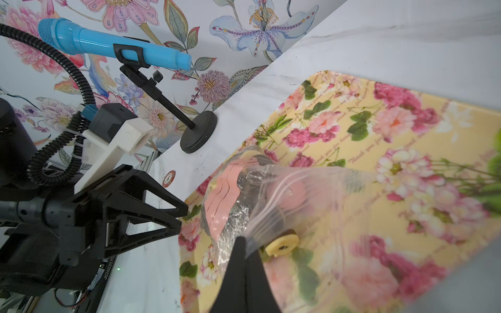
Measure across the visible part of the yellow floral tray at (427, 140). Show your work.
Real size ≈ 20.3 cm
Edge pixels: (331, 71), (450, 272)
Size in the image = √((450 - 331)² + (272 - 71)²) = 234 px
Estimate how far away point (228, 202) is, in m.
0.146
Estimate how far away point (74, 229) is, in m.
0.161
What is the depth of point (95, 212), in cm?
17.4
